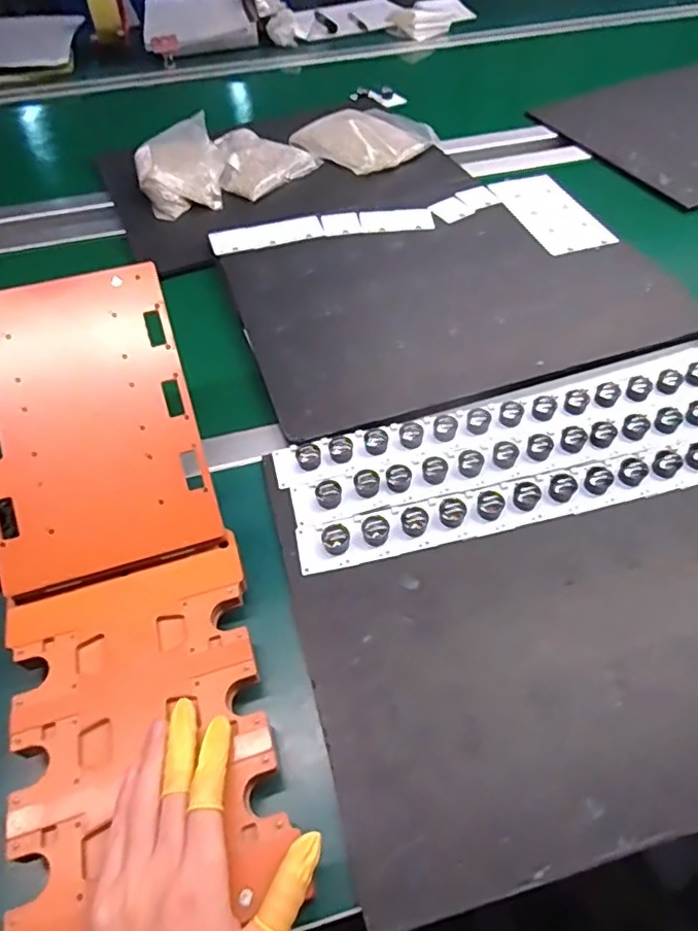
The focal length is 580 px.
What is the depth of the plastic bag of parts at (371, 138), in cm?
91.2
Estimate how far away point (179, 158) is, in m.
0.791
